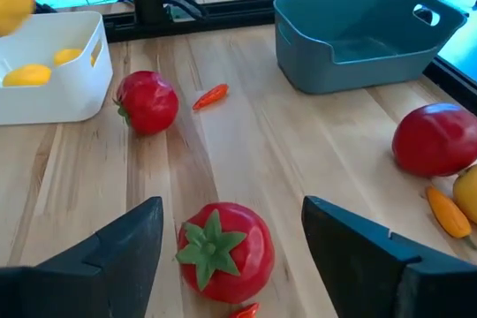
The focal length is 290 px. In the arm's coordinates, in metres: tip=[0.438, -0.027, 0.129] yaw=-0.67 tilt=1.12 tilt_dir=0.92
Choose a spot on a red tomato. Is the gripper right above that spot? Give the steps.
Red tomato: at (223, 249)
Going straight down, the gripper lands at: (234, 290)
Gap right in the picture: about -0.006 m
Gap up in the picture: about 0.018 m
Picture right, in the arm's axes = (cos(yaw), sin(yaw)) = (cos(-0.67), sin(-0.67)) = (0.784, -0.621)
Picture up, in the arm's axes = (-sin(yaw), cos(yaw)) = (0.621, 0.784)
Move = gap right * picture right + gap up * picture up = -0.006 * (0.784, -0.621) + 0.018 * (0.621, 0.784) = (0.006, 0.018) m
New position = tip + move = (0.438, -0.027) + (0.006, 0.018) = (0.444, -0.009) m
Length of the move = sqrt(0.006^2 + 0.018^2) = 0.019 m
Lined up (within 0.02 m)? 0.019 < 0.02, so yes
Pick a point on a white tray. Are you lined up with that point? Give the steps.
White tray: at (20, 97)
Going straight down, the gripper lands at: (234, 290)
Gap right in the picture: about -0.225 m
Gap up in the picture: about 0.205 m
Picture right, in the arm's axes = (cos(yaw), sin(yaw)) = (cos(-0.67), sin(-0.67)) = (0.784, -0.621)
Picture up, in the arm's axes = (-sin(yaw), cos(yaw)) = (0.621, 0.784)
Move = gap right * picture right + gap up * picture up = -0.225 * (0.784, -0.621) + 0.205 * (0.621, 0.784) = (-0.049, 0.300) m
New position = tip + move = (0.438, -0.027) + (-0.049, 0.300) = (0.389, 0.273) m
Length of the move = sqrt((-0.049)^2 + 0.300^2) = 0.304 m
Lined up (within 0.02 m)? 0.304 >= 0.02, so no
